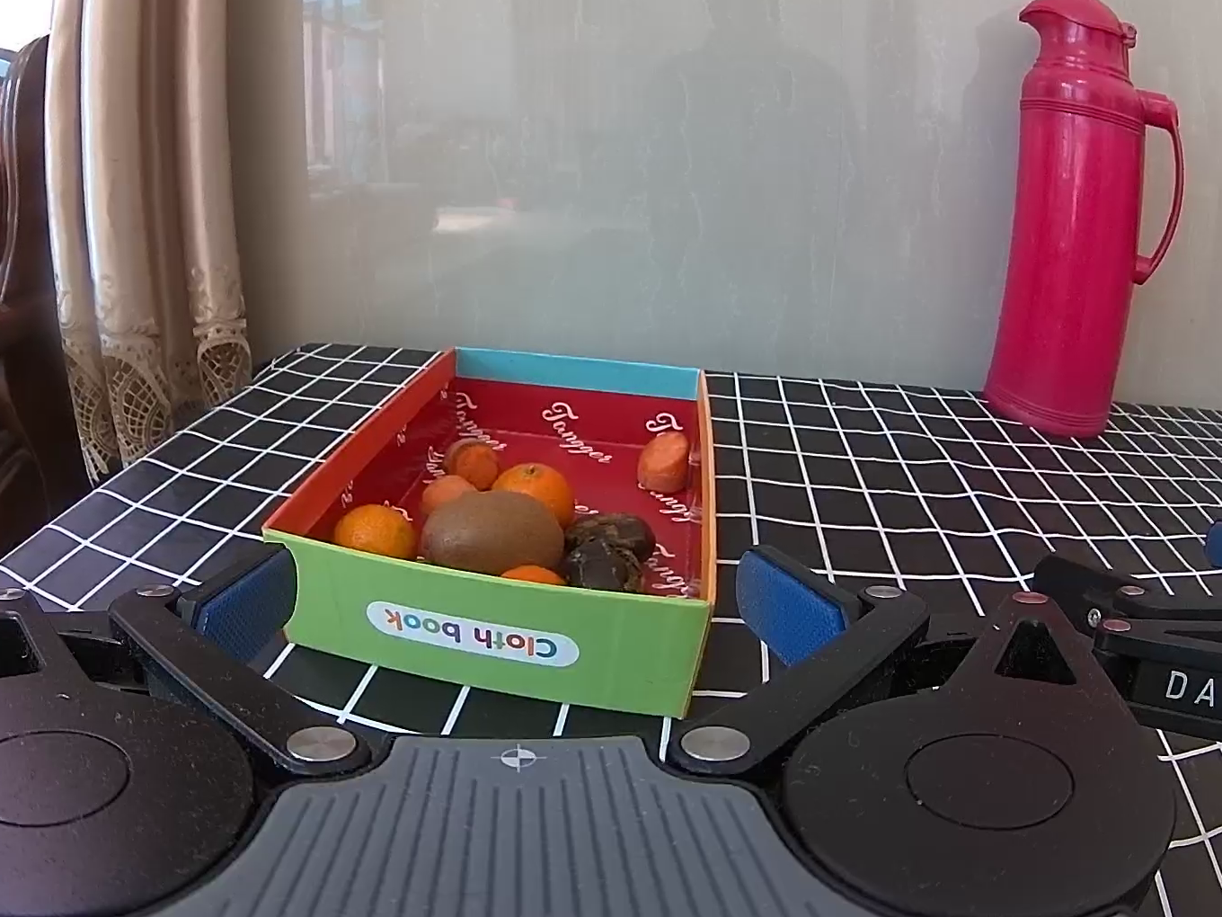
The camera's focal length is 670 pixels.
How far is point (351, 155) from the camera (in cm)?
64.0
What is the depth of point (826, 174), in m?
0.539
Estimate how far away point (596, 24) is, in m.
0.545
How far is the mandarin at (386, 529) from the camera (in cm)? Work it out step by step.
Physical size ≈ 3.7 cm
Opposite edges: (338, 520), (419, 536)
Apparent size = √((419 - 338)² + (536 - 520)²) = 83 px
Distance = focal length × physical size / apparent size = 670 × 3.7 / 83 = 29.9 cm
